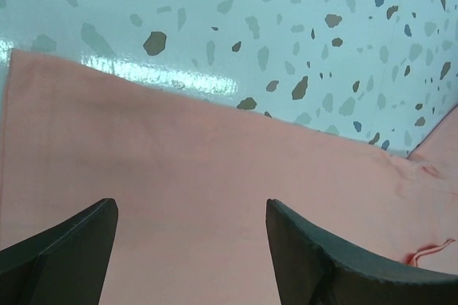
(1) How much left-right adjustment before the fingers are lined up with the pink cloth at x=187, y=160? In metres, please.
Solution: I'd say 0.007 m to the left.
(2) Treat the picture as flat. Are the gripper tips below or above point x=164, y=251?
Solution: In the picture, the gripper tips are above point x=164, y=251.
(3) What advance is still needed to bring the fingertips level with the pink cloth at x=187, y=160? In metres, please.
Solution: That'd be 0.083 m.
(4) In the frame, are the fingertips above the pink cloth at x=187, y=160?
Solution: No.
